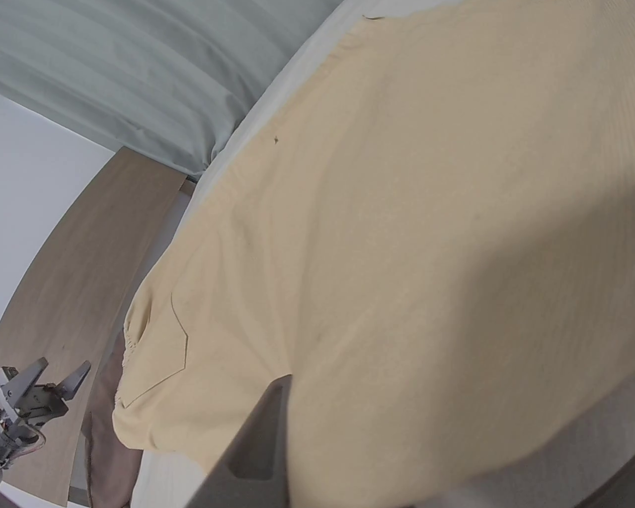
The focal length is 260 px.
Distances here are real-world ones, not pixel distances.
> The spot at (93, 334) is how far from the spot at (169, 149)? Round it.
The distance is about 0.93 meters.
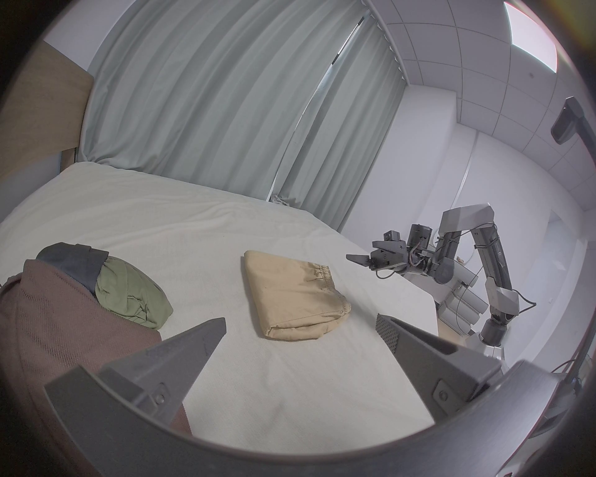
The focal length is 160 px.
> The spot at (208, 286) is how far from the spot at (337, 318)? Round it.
The distance is about 0.29 meters.
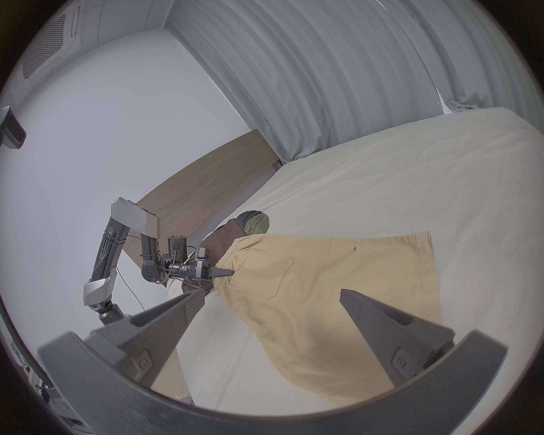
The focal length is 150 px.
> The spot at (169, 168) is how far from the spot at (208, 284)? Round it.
The distance is about 0.91 meters.
